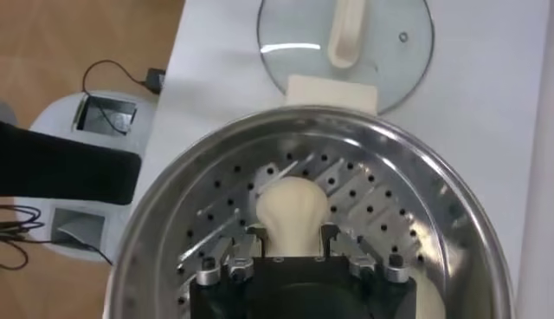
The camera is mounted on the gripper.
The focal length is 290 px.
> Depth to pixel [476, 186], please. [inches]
17.2 in
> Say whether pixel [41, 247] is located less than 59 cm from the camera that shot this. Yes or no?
no
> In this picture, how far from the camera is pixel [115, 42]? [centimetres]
123.6 cm
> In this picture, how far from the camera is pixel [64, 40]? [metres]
1.237 m
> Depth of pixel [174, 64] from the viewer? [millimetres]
458 mm
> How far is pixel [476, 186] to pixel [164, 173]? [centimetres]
45.0 cm
